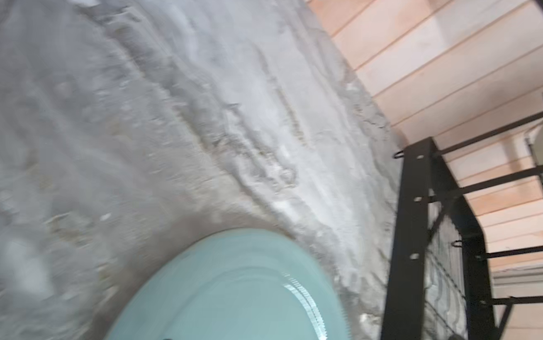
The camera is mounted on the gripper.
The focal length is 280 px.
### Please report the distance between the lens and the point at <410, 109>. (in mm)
545 mm

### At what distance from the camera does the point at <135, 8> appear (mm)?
260 mm

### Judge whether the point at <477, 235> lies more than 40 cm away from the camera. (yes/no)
Yes

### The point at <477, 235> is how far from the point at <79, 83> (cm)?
70.5 cm

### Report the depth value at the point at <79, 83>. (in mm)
213 mm

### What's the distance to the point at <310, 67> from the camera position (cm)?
41.2 cm

